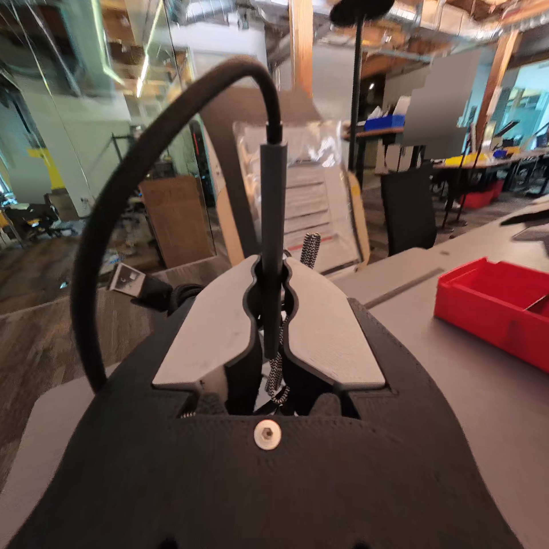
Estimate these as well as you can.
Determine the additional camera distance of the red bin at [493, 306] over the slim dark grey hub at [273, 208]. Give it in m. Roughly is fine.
0.4 m.
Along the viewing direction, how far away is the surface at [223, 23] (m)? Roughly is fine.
3.1 m.
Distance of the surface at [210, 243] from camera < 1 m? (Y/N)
N.
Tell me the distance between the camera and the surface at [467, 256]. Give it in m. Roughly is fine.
0.9 m.
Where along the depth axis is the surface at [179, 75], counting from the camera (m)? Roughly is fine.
3.3 m.
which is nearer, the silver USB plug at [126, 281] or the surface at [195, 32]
The silver USB plug at [126, 281].
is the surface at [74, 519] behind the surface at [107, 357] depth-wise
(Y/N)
N.
